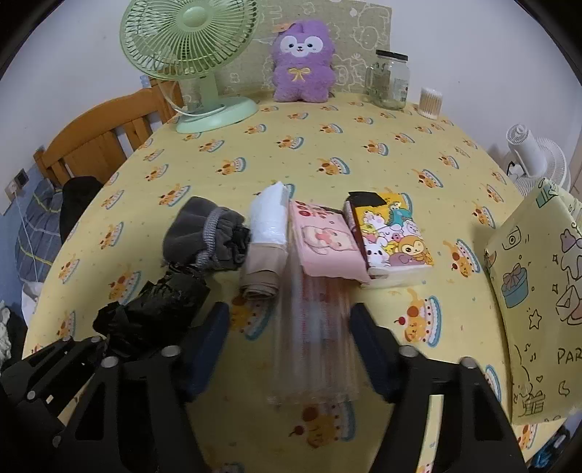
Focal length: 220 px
From the camera's viewpoint, the closer of the cartoon tissue pack @ column 393, row 236 and the white roll @ column 268, row 215 is the cartoon tissue pack.
The depth of the purple plush @ column 302, row 62 is 33.9 cm.
The pink tissue pack @ column 323, row 243 appears at a camera distance of 13.5 cm.
The picture puts the yellow cake-print tablecloth @ column 363, row 160 at a depth of 24.6 cm.
The camera is separated from the point at column 267, row 88 by 47.5 cm.
Seen from the camera, the beige roll @ column 262, row 269 lies at a depth of 14.0 cm.
The extra depth of the point at column 274, row 164 over the point at column 358, row 214 is 8.9 cm.
Of the point at column 263, row 115 and the point at column 123, row 118, the more remote from the camera is the point at column 123, row 118.
